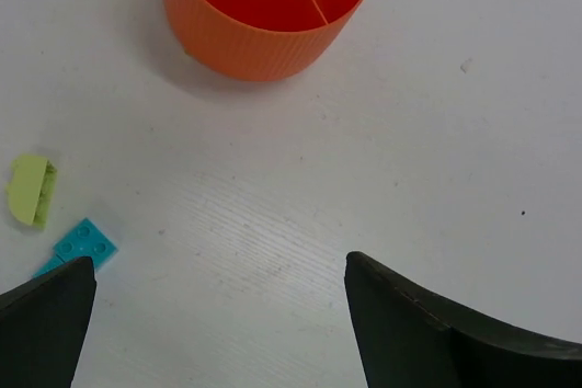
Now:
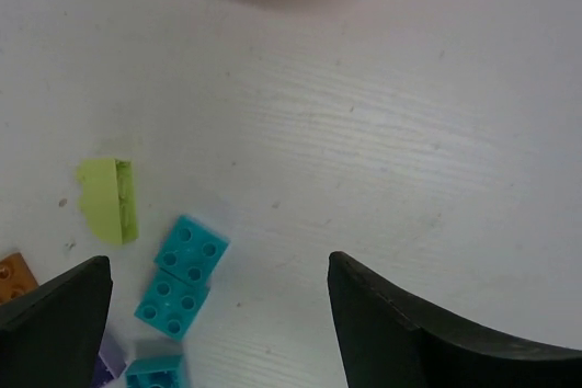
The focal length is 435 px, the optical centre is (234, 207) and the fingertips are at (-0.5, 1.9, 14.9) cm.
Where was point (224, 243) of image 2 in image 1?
[113, 247]
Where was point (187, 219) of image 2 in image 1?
[89, 221]
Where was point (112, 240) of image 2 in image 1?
[24, 223]
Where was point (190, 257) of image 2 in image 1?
[83, 249]
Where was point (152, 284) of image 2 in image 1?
[45, 265]
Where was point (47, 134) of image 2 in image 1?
out of view
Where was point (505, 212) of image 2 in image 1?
[326, 277]
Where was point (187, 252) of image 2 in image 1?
[82, 245]
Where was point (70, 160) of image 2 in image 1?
[6, 156]
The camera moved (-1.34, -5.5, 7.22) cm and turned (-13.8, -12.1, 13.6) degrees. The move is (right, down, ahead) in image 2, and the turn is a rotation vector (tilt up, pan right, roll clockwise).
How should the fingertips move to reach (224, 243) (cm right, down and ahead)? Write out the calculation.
In image 1: (113, 247)
Lens distortion: small
Without the rotation = (113, 247) rotated by (13.8, 12.1, -13.6) degrees = (207, 159)
Shift in y = 159 − 243 = -84 px
Pixels from centre = 159 − 207 = -48 px
Depth = (focal length × move down − pixels from centre × move ahead) ÷ shift = (435 × (-5.5) − (-48) × 7.22) ÷ (-84) = (-2392.5 − (-346.56)) ÷ (-84) = -2045.94 ÷ (-84) = 24.4 cm
Right of the camera = (x − centre x) × depth ÷ focal length = (224 − 234) × 24.4 ÷ 435 = -0.6 cm
Down from the camera = (y − centre y) × depth ÷ focal length = (243 − 207) × 24.4 ÷ 435 = 2.0 cm
Offset = (right, down, depth) − fingertips = (-0.6, 2.0, 24.4) − (-0.5, 1.9, 14.9) = (-0.1, 0.1, 9.5) cm
Between the fingers? no
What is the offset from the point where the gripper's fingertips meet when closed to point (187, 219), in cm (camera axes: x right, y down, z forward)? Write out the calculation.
In image 1: (89, 221)
Lens distortion: small
Without the rotation = (89, 221) rotated by (13.8, 12.1, -13.6) degrees = (179, 140)
Shift in y = 140 − 219 = -79 px
Pixels from centre = 140 − 207 = -67 px
Depth = (focal length × move down − pixels from centre × move ahead) ÷ shift = (435 × (-5.5) − (-67) × 7.22) ÷ (-79) = (-2392.5 − (-483.74)) ÷ (-79) = -1908.76 ÷ (-79) = 24.2 cm
Right of the camera = (x − centre x) × depth ÷ focal length = (187 − 234) × 24.2 ÷ 435 = -2.6 cm
Down from the camera = (y − centre y) × depth ÷ focal length = (219 − 207) × 24.2 ÷ 435 = 0.7 cm
Offset = (right, down, depth) − fingertips = (-2.6, 0.7, 24.2) − (-0.5, 1.9, 14.9) = (-2.1, -1.2, 9.3) cm
Between the fingers? no
